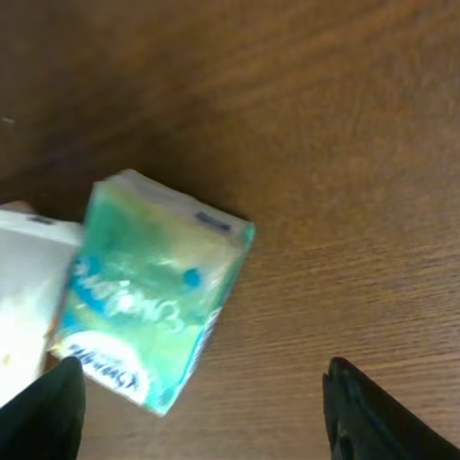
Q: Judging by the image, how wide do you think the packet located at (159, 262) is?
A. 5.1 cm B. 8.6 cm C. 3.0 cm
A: A. 5.1 cm
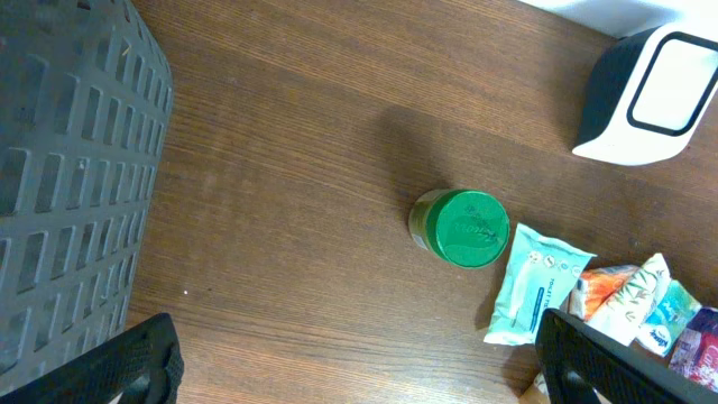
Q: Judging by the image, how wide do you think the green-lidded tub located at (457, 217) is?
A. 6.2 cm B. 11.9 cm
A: A. 6.2 cm
